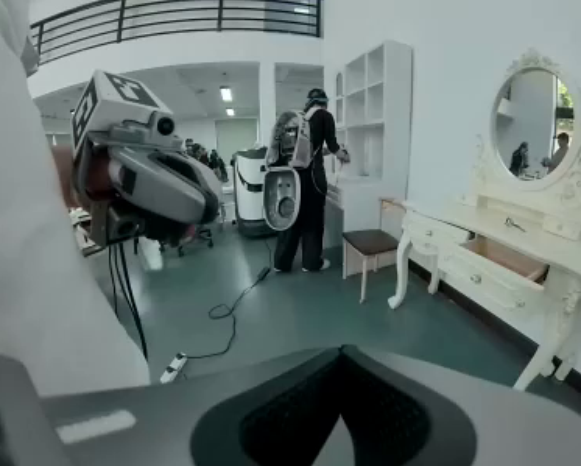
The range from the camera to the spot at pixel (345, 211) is 1.81 m.
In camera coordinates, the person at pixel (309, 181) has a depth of 1.88 m.
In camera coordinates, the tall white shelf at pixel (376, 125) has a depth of 1.86 m.
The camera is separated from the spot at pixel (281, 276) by 2.10 m.
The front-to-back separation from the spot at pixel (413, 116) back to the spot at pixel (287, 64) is 1.69 m.
